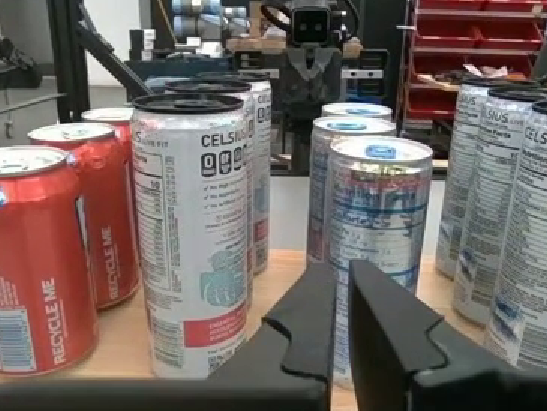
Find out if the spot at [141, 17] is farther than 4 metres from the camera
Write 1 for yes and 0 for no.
1
